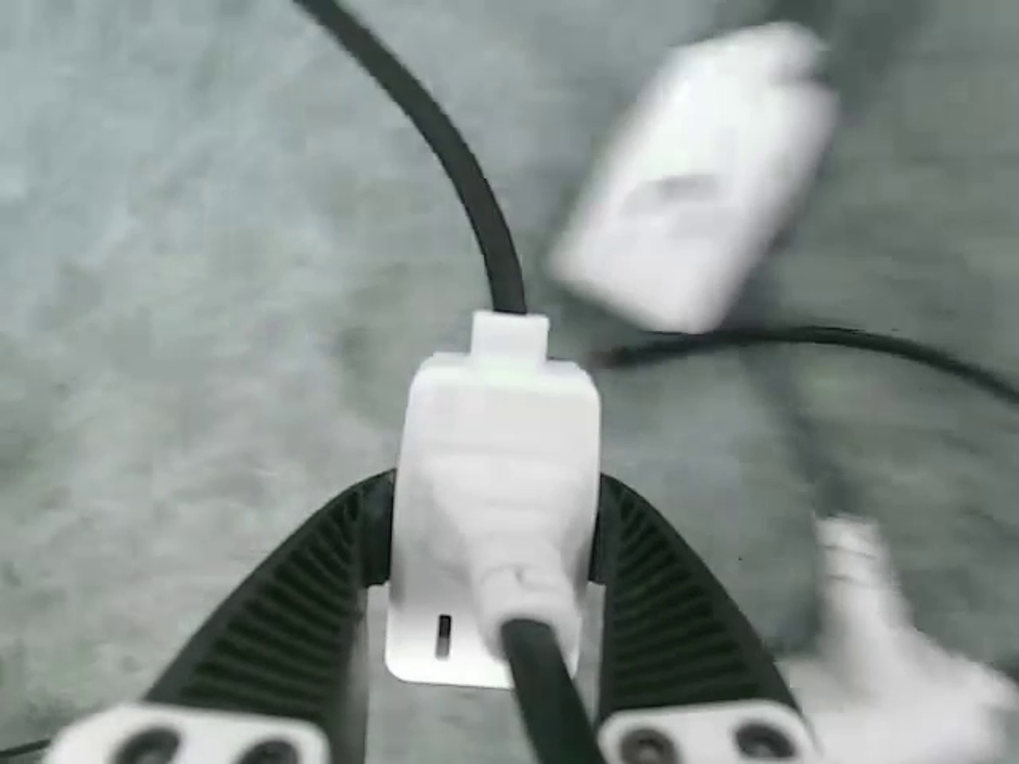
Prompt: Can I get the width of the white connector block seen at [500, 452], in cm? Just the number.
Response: 3.2

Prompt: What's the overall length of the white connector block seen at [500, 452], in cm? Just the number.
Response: 6.0

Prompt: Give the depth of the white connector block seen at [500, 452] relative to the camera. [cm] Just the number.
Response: 11.5

